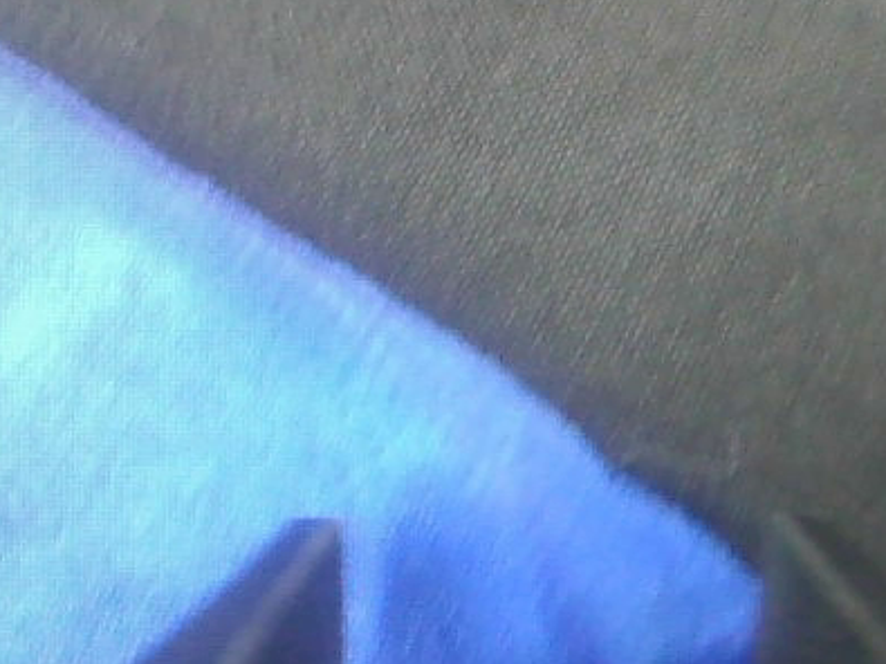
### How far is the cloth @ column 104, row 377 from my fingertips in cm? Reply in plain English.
6.4 centimeters, roughly.

